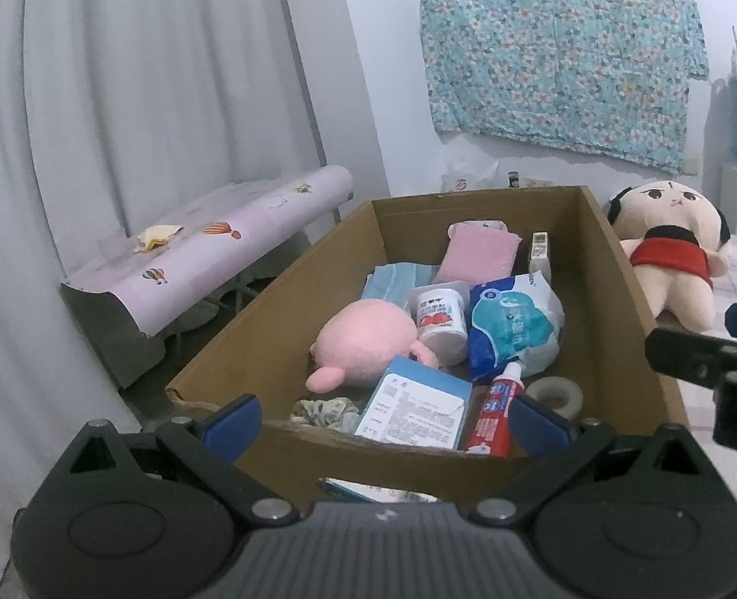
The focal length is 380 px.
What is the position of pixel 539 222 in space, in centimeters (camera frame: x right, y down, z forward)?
(20.6, -9.5, 43.4)

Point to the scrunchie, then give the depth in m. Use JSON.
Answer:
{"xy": [323, 413], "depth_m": 0.281}

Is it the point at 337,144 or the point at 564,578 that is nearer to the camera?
the point at 564,578

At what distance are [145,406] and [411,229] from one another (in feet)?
3.389

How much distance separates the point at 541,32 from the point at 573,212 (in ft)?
4.760

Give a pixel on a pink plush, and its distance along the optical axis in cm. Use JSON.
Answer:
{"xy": [366, 340], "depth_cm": 30.8}

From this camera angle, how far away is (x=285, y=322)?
32.5 centimetres

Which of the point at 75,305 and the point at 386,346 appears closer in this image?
the point at 386,346

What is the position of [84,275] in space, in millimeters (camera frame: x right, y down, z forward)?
(-749, -69, 826)

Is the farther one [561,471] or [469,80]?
[469,80]

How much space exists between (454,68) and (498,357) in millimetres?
1676

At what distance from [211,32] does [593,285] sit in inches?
58.47

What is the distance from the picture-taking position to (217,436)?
4.13 inches

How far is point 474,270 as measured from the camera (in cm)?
40.5

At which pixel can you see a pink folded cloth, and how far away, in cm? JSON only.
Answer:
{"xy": [478, 251], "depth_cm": 42.3}

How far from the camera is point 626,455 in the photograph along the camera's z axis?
0.075 m

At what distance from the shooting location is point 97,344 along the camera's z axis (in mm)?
967

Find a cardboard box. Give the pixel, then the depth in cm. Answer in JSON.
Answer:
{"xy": [611, 288], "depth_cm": 24.2}

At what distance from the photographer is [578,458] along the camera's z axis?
0.071 metres

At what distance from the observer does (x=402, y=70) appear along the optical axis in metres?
1.437

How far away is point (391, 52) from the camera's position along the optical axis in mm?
1366
